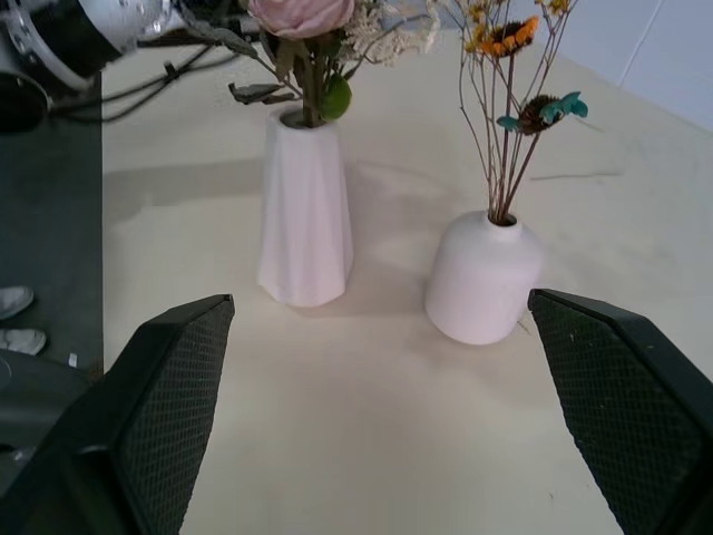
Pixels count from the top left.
<question>Which side, right or left, should the arm veer to avoid clipping the shorter rounded white vase located at (488, 264)?</question>
<answer>Left.</answer>
<question>In a mirrored copy of this image, which would be further left, the tall vase located at (308, 253) or the shorter rounded white vase located at (488, 264)?</question>
<answer>The shorter rounded white vase.</answer>
